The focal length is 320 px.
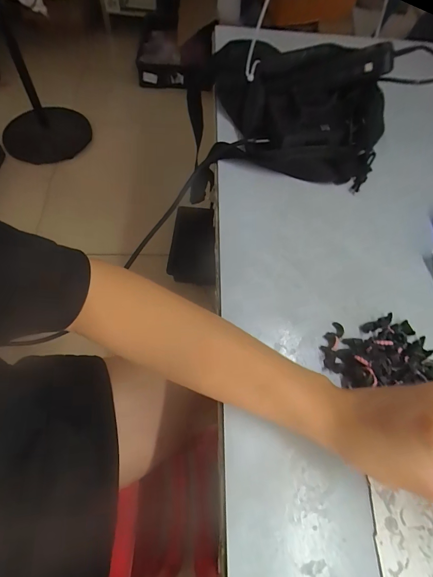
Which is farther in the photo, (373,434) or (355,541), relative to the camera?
(355,541)

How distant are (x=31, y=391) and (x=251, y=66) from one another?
548 mm

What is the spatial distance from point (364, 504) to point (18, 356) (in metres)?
0.406

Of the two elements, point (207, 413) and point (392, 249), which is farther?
point (207, 413)

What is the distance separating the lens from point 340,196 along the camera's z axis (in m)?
0.370

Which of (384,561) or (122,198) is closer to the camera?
(384,561)

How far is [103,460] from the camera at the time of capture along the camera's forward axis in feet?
1.721

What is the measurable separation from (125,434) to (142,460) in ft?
0.125

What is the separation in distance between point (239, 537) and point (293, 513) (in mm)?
41

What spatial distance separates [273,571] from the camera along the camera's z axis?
0.695 ft

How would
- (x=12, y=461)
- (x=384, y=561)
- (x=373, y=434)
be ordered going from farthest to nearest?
(x=12, y=461), (x=384, y=561), (x=373, y=434)

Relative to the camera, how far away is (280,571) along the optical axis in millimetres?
212

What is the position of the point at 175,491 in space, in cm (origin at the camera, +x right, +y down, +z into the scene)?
(-9.6, 47.2, 73.6)

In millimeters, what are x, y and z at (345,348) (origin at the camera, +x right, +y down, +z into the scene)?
(116, 54, 286)

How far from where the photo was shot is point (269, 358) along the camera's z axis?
24.2cm

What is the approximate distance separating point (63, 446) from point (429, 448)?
525mm

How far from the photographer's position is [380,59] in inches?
13.37

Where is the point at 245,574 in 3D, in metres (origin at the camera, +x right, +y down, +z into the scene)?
(0.019, 0.191, 0.212)

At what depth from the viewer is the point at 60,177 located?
1.518m

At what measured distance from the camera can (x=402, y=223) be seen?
354 millimetres

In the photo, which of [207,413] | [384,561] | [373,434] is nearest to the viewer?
[373,434]

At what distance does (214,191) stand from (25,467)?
1.647 ft

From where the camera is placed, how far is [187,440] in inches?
33.66
